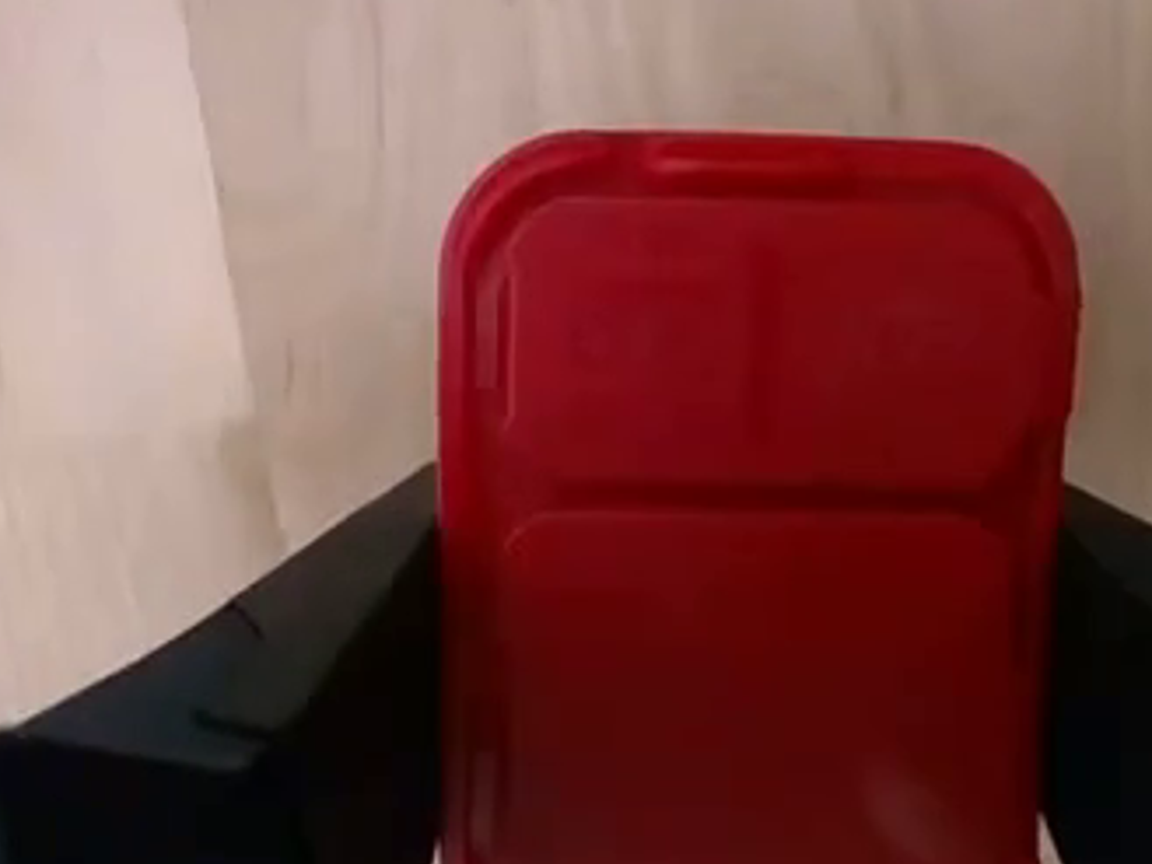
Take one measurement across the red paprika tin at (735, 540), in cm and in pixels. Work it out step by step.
Actual size ≈ 4.6 cm
Edges: (439, 540), (1055, 540)
Apparent size = 1055 − 439 = 616 px
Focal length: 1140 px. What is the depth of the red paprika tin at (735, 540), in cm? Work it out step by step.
Depth = focal length × actual size / apparent size = 1140 × 4.6 / 616 = 8.5 cm
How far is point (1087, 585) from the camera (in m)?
0.083
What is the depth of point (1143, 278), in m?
0.164
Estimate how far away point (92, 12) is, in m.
0.159
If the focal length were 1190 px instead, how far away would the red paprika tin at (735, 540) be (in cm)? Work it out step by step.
Depth = focal length × actual size / apparent size = 1190 × 4.6 / 616 = 8.9 cm
